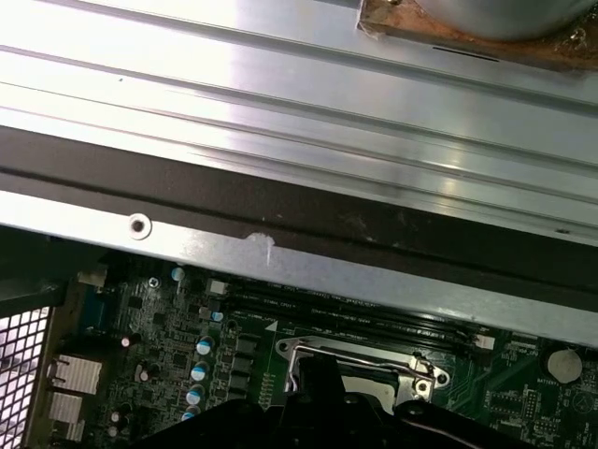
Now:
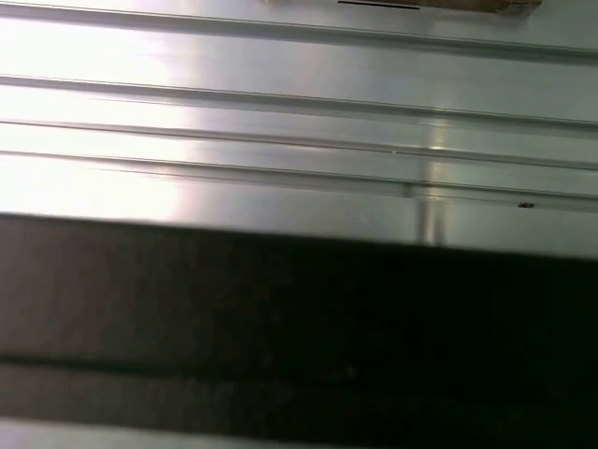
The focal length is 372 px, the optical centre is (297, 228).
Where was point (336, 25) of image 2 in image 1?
[430, 66]
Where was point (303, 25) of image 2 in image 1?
[403, 63]
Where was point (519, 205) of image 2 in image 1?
[557, 230]
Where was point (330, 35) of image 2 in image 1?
[424, 73]
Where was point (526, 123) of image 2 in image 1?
[570, 164]
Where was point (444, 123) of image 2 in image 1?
[504, 156]
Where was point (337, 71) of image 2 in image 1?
[426, 103]
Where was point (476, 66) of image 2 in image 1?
[538, 114]
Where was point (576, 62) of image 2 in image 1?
out of view
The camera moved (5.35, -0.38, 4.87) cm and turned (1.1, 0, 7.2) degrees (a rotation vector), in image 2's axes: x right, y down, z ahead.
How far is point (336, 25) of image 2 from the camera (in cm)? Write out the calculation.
Same point in image 1: (430, 66)
Lens distortion: small
With the camera's turn undone = (430, 66) rotated by (-1.1, 0, -7.2) degrees = (408, 59)
Shift in x = 408 - 336 = 72 px
Pixels from centre = 408 - 297 = 111 px
Depth = (focal length * move right - pixels from centre * move ahead) / shift = (372 * 5.35 - 111 * 4.87) / 72 = (1990.2 - 540.57) / 72 = 1449.63 / 72 = 20.1 cm
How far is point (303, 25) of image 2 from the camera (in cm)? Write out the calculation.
Same point in image 1: (403, 63)
Lens distortion: small
With the camera's turn undone = (403, 63) rotated by (-1.1, 0, -7.2) degrees = (381, 60)
Shift in x = 381 - 303 = 78 px
Pixels from centre = 381 - 297 = 84 px
Depth = (focal length * move right - pixels from centre * move ahead) / shift = (372 * 5.35 - 84 * 4.87) / 78 = (1990.2 - 409.08) / 78 = 1581.12 / 78 = 20.3 cm
